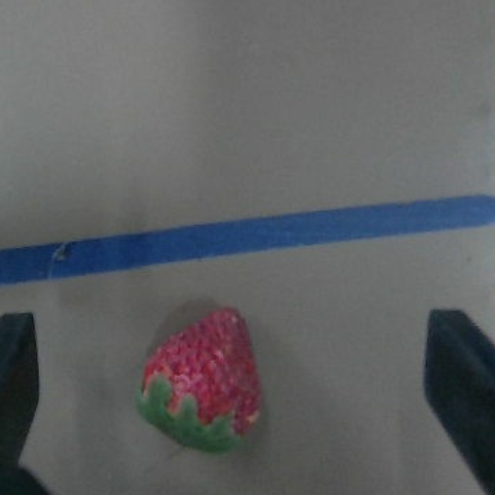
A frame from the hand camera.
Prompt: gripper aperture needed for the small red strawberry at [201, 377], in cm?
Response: 3.3 centimeters

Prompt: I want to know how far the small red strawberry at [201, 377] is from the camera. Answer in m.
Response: 0.161 meters

